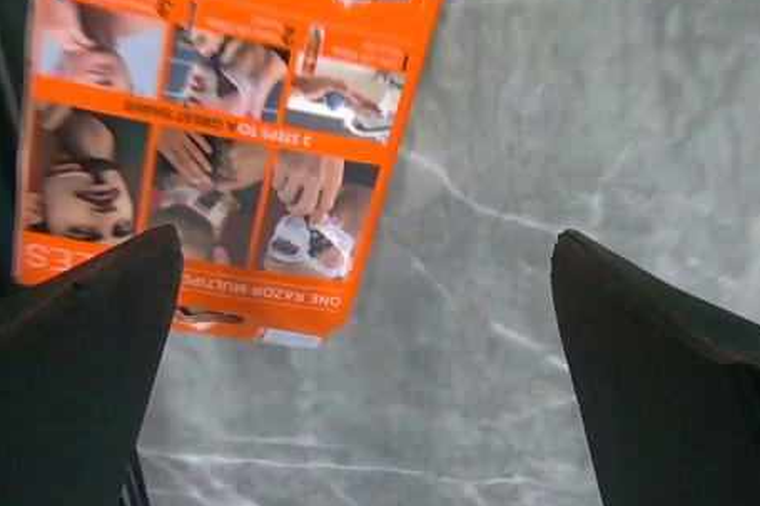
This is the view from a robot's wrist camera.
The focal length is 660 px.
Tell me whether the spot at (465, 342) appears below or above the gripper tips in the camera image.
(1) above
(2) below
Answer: (2)
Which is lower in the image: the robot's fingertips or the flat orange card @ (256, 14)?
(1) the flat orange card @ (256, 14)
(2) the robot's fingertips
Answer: (2)
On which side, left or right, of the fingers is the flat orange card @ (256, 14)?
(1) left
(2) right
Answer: (1)
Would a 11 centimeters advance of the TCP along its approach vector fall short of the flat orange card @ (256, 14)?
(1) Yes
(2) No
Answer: (2)
